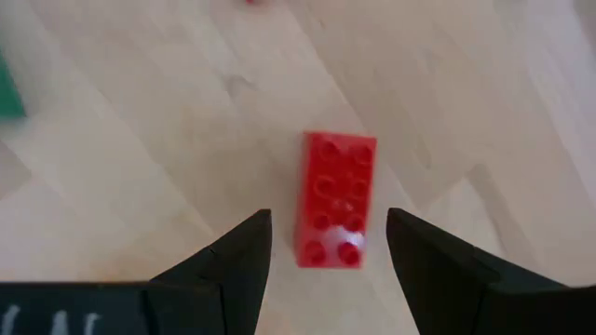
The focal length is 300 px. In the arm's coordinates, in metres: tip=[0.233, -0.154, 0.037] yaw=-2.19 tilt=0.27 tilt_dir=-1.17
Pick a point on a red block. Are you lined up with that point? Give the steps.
Red block: pixel (335, 197)
Where the gripper would land: (323, 214)
Offset right in the image ≈ 0.005 m
Offset up in the image ≈ 0.006 m
Image right, in the arm's axes = (cos(yaw), sin(yaw)) = (cos(-2.19), sin(-2.19)) = (-0.580, -0.814)
Image up, in the arm's axes = (-sin(yaw), cos(yaw)) = (0.814, -0.580)
Move = offset right × image right + offset up × image up = 0.005 × (-0.580, -0.814) + 0.006 × (0.814, -0.580) = (0.002, -0.008) m
New position = tip + move = (0.233, -0.154) + (0.002, -0.008) = (0.235, -0.162) m
Distance to move = √(0.002² + (-0.008)²) = 0.008 m
Lined up (within 0.02 m)? 0.008 < 0.02, so yes
